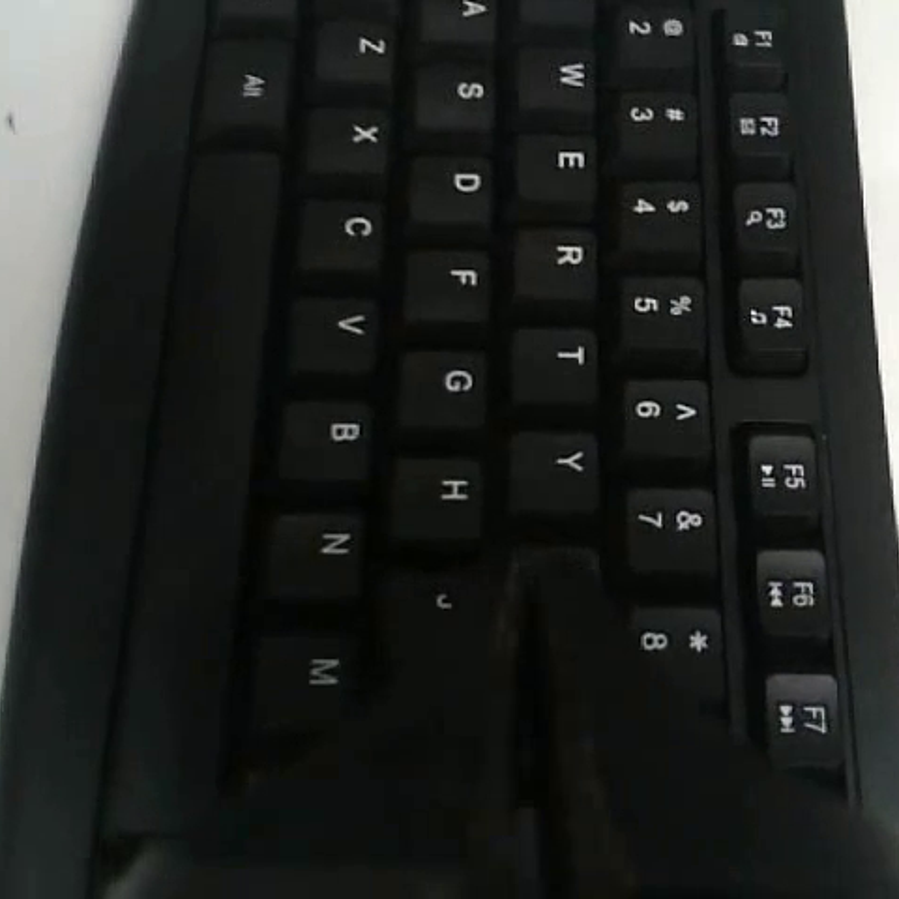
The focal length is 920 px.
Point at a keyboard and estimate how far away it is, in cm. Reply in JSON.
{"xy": [454, 289], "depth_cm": 16.2}
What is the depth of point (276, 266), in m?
0.164
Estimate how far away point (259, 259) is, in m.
0.163
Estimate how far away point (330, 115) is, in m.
0.171
